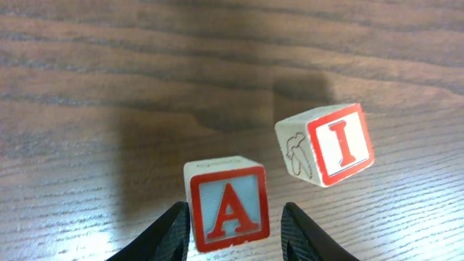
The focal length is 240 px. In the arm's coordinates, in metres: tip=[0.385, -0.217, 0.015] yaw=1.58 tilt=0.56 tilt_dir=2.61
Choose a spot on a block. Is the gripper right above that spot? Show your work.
Block: at (228, 206)
Where the gripper would land: (231, 214)
Gap right in the picture ≈ -0.004 m
Gap up in the picture ≈ 0.007 m
Picture right, in the arm's axes = (cos(yaw), sin(yaw)) = (cos(1.58), sin(1.58)) = (-0.009, 1.000)
Picture up, in the arm's axes = (-sin(yaw), cos(yaw)) = (-1.000, -0.009)
Move = gap right × picture right + gap up × picture up = -0.004 × (-0.009, 1.000) + 0.007 × (-1.000, -0.009) = (-0.007, -0.004) m
Goal = tip + move = (0.385, -0.217) + (-0.007, -0.004) = (0.378, -0.221) m
Length of the move = √((-0.007)² + (-0.004)²) = 0.008 m
Lined up (within 0.02 m)? 0.008 < 0.02, so yes
